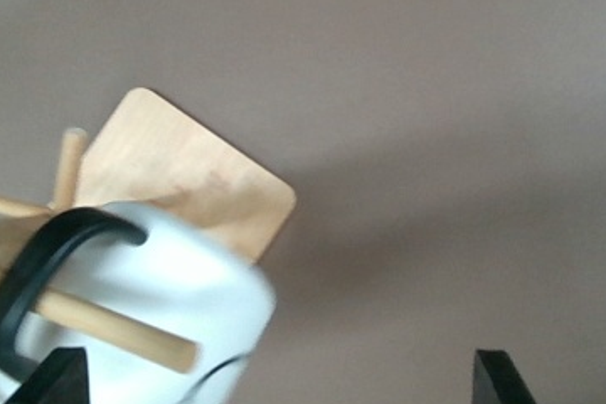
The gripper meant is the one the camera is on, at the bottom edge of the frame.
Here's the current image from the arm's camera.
you need to point at the black loop handle @ [73, 228] - up or down in your camera picture?

Move the hand up.

Must the jaws be moved left so they line up with the black loop handle @ [73, 228]? (Y/N)

Y.

What is the remaining forward travel for the fingers to reach the black loop handle @ [73, 228]?

Estimated 4.8 cm.

